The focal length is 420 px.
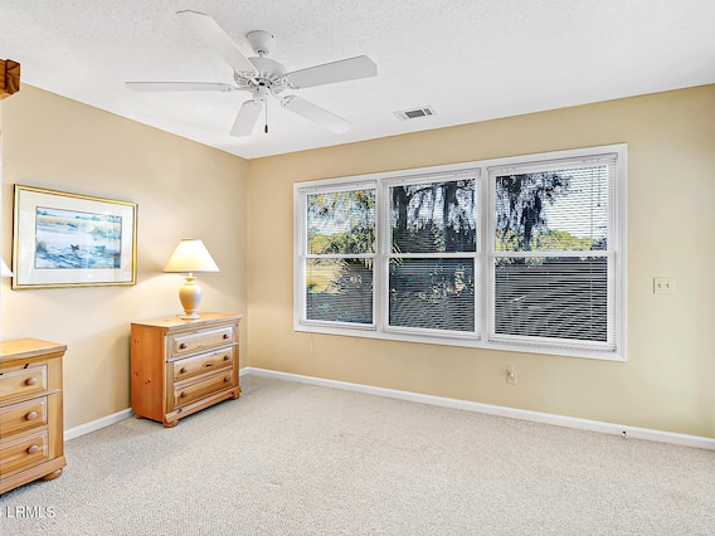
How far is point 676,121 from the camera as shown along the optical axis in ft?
9.64

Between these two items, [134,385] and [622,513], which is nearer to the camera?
[622,513]

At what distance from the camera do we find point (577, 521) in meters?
2.08

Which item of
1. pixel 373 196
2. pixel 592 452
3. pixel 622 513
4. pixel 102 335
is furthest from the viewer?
pixel 373 196

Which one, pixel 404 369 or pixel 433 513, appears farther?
pixel 404 369

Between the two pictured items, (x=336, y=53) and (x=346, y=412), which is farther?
(x=346, y=412)

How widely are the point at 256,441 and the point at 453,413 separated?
163 centimetres

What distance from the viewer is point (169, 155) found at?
3.88m

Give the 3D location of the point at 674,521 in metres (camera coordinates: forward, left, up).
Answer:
(2.07, -1.56, -1.25)

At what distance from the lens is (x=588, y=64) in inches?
102

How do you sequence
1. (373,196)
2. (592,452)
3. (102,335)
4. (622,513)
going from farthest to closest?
(373,196), (102,335), (592,452), (622,513)

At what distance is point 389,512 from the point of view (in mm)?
2163

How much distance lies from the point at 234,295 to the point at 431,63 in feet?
10.3

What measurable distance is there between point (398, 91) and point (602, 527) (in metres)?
2.83

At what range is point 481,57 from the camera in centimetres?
249

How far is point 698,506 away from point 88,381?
13.1 feet

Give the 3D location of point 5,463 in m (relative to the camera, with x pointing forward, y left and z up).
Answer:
(2.31, 1.92, -1.07)

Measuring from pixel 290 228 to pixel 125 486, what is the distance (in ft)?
9.18

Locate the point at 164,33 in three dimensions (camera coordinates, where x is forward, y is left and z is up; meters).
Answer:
(2.25, 1.03, 1.25)

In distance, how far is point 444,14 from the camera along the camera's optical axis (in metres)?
2.08

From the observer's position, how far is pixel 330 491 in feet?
7.76

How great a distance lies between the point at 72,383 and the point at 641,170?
4448mm

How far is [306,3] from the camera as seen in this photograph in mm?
1994
